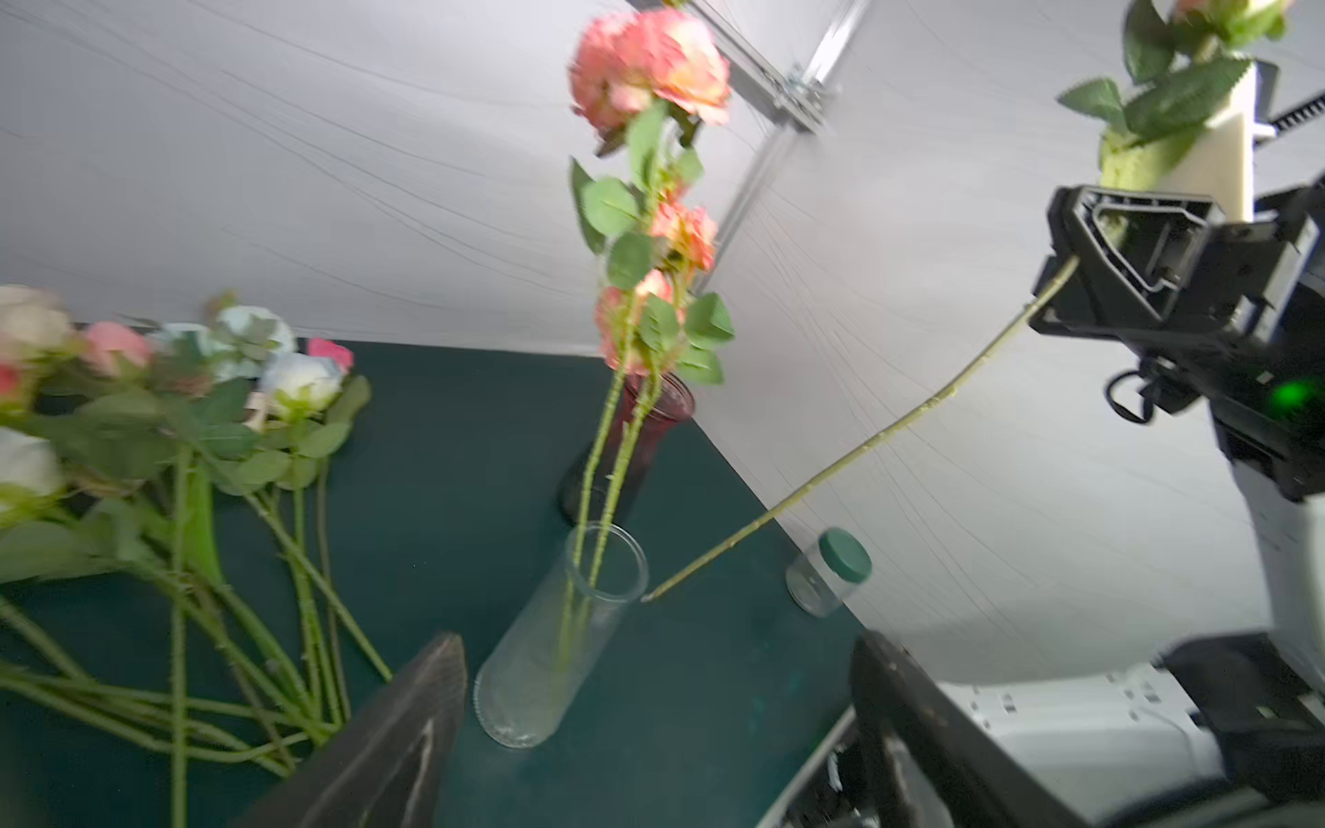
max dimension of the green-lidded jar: 12.7 centimeters.
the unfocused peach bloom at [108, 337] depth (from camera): 43.5 centimeters.
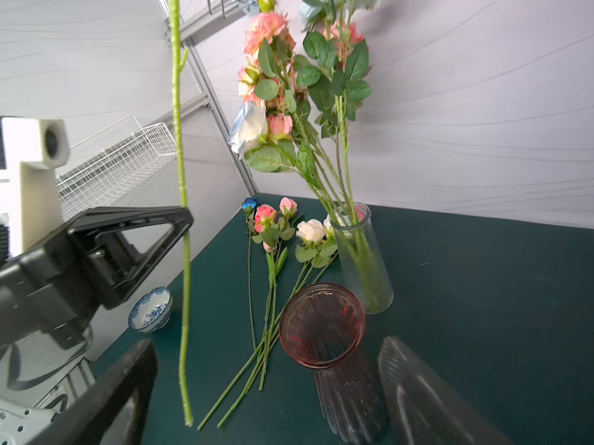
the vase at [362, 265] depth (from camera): 47.1 centimeters.
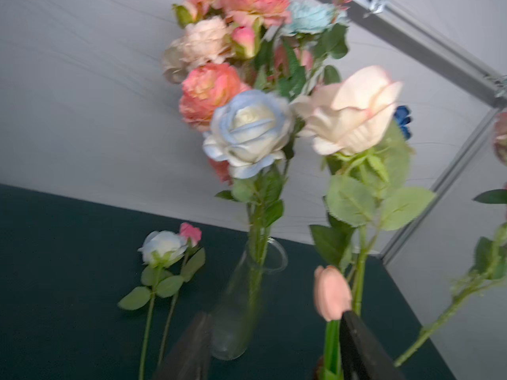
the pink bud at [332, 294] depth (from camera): 24.0 centimeters.
